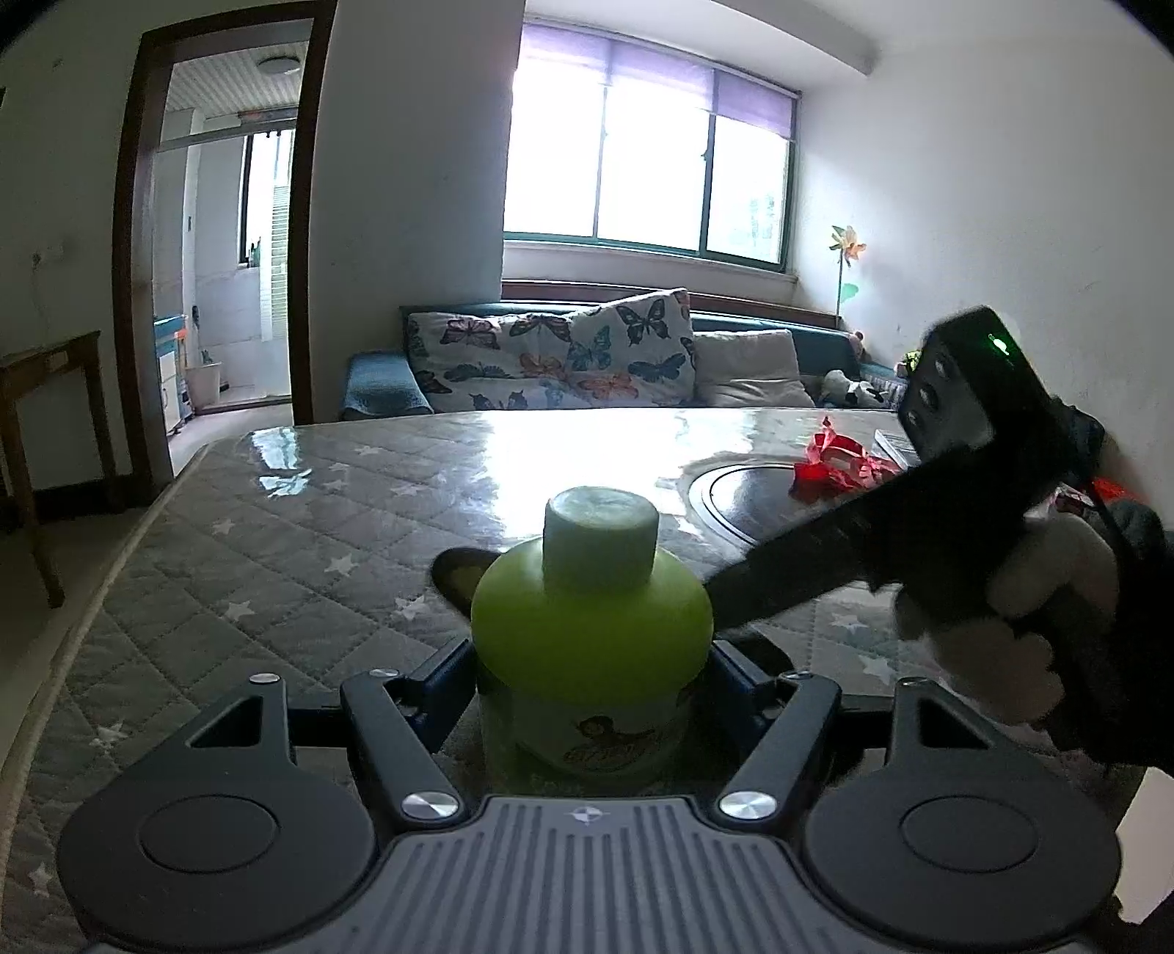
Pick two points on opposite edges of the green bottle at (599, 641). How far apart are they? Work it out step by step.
Real span ≈ 5.5 cm
Edge pixels: (474, 641), (709, 641)
Span in the image = 709 − 474 = 235 px
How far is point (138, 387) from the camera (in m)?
1.487
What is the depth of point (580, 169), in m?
2.416
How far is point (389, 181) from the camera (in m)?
1.572
